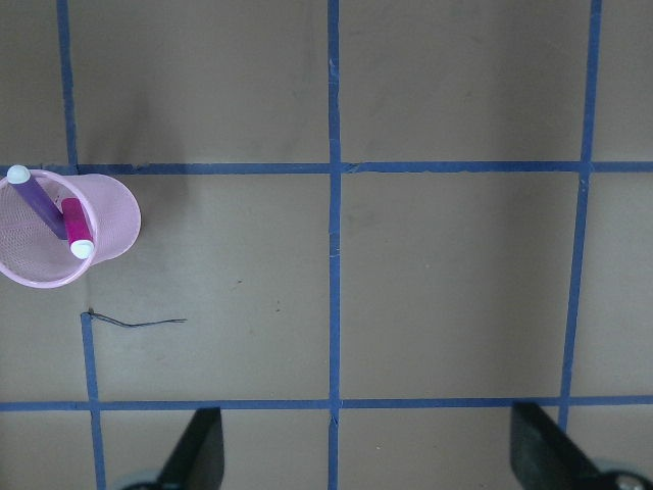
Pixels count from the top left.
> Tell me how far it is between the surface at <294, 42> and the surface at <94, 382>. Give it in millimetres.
Close to 388 mm.
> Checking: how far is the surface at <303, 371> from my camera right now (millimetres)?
Maybe 483 mm.
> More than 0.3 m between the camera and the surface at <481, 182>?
Yep
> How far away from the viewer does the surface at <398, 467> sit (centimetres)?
The depth is 50.2 cm.
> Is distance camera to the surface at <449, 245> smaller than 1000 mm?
Yep
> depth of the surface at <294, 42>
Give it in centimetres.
43.1 cm, roughly.
